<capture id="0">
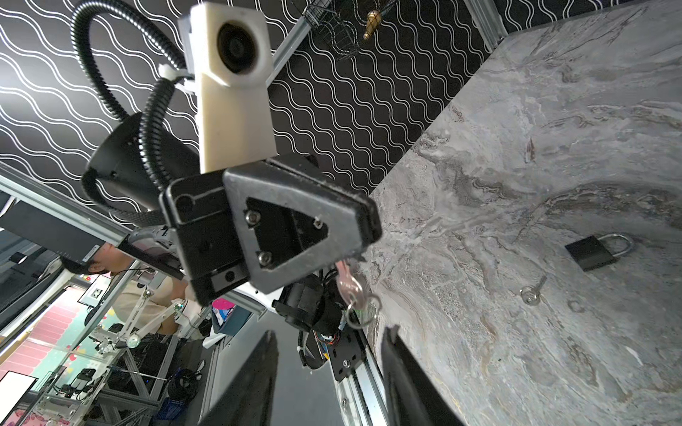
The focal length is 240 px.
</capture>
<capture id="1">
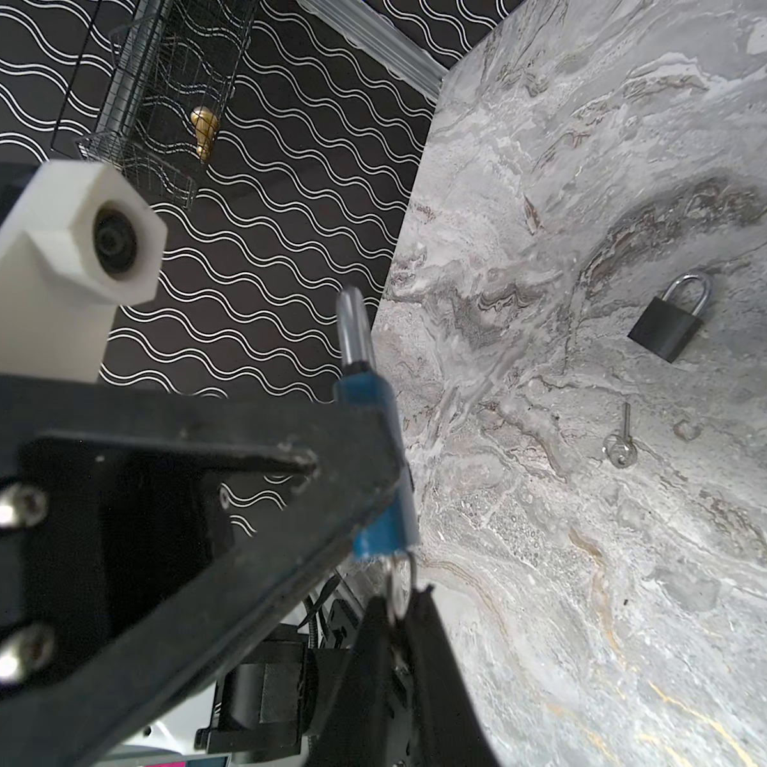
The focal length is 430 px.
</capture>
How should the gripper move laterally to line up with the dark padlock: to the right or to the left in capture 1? right
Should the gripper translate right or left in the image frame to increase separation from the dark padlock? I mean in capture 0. left
